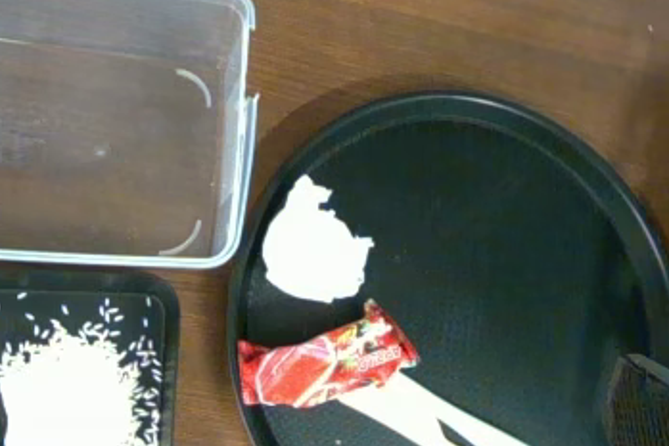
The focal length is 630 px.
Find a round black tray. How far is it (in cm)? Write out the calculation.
Pixel: (520, 272)
Edges: (431, 387), (536, 116)
Size in pixels = sqrt((536 - 431)^2 + (387 - 116)^2) = 291 px
Actual size ≈ 23.9 cm
Depth = focal length * actual size / size in pixels = 630 * 23.9 / 291 = 51.7 cm
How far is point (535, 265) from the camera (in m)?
0.51
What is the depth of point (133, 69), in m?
0.48
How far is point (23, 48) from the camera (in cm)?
46.9
